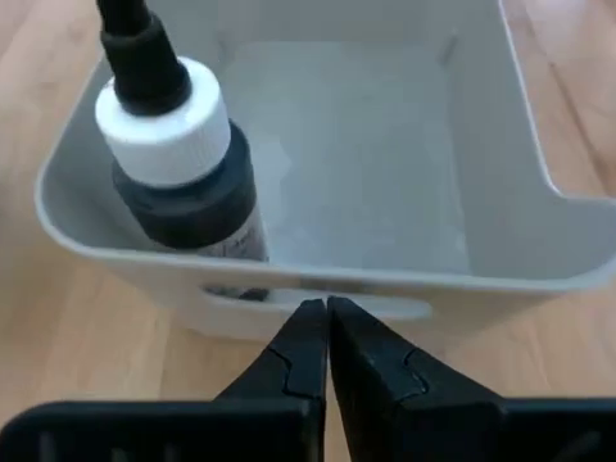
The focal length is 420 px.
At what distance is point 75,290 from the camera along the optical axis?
0.16 meters

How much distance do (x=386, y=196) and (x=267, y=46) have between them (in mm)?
123

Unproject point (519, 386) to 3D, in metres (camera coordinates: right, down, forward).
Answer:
(0.072, 0.053, 0.144)

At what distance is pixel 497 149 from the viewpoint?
0.506ft

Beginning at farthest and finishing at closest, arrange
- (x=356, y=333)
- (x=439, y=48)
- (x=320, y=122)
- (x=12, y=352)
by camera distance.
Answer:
1. (x=439, y=48)
2. (x=320, y=122)
3. (x=12, y=352)
4. (x=356, y=333)

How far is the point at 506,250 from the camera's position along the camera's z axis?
5.46 inches

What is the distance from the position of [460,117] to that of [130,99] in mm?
160

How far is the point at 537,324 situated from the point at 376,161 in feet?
0.31

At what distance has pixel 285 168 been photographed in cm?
19.3

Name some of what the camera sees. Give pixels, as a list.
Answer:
- black cable [128,32]

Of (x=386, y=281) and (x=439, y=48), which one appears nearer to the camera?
(x=386, y=281)

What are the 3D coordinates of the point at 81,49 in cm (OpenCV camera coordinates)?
(-13.8, -11.1, 24.5)

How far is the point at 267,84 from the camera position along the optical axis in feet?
0.74

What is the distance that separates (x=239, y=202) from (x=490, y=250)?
0.10m

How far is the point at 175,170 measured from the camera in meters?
0.09

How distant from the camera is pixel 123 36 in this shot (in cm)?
7.1

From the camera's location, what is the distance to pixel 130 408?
3.4 centimetres

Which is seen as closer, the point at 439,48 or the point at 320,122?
the point at 320,122
